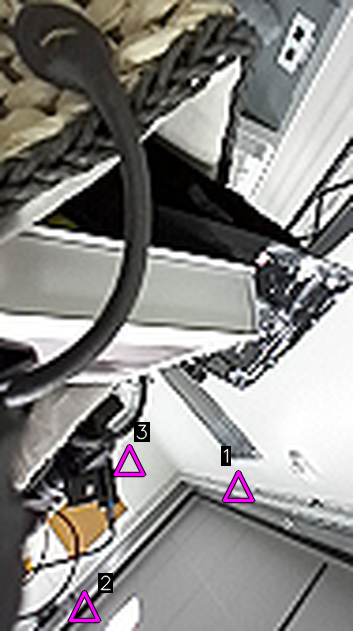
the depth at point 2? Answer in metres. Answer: 3.00 m
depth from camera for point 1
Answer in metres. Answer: 2.15 m
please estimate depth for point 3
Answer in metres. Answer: 3.46 m
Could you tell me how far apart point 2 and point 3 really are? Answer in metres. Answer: 1.26 m
